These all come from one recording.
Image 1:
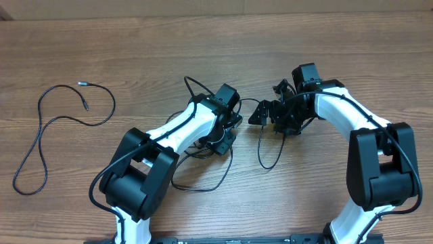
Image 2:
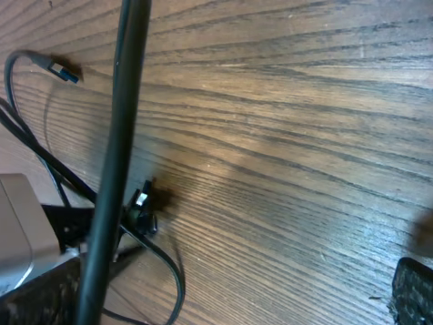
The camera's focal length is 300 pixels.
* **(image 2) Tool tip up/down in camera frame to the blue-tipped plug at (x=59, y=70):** up
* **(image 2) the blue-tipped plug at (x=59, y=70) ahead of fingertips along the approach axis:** 11.3 cm
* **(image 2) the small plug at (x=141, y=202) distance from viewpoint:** 18.0 cm
